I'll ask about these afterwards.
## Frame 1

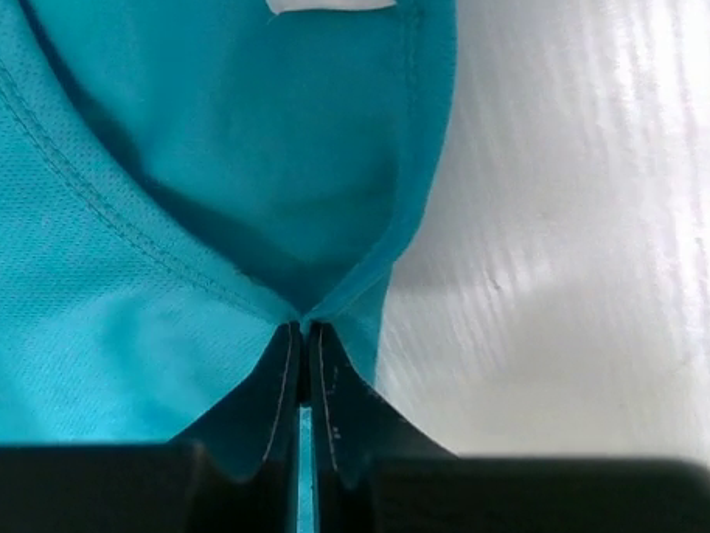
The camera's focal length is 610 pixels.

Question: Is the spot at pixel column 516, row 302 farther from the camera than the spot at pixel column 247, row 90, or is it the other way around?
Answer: spot at pixel column 516, row 302

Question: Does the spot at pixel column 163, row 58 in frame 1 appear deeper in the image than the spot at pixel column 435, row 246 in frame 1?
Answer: No

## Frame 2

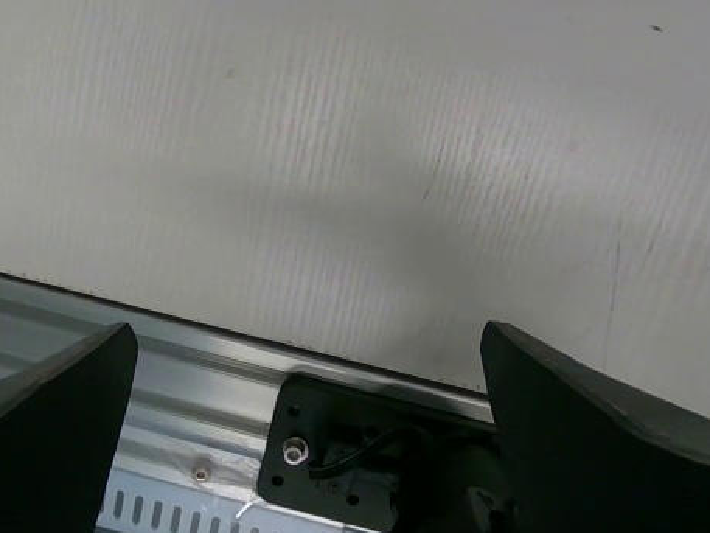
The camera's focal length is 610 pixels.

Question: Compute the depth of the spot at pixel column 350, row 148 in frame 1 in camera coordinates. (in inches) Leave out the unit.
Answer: 5.0

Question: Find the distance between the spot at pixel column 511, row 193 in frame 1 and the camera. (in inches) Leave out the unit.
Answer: 5.2

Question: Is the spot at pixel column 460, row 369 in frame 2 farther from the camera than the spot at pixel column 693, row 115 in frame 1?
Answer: Yes

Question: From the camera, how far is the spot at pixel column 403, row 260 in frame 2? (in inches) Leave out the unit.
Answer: 11.5

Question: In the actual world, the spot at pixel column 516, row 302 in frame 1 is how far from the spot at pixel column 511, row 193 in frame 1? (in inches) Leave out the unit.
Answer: 1.2

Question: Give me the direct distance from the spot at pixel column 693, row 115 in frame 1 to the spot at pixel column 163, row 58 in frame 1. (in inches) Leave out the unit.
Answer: 4.0

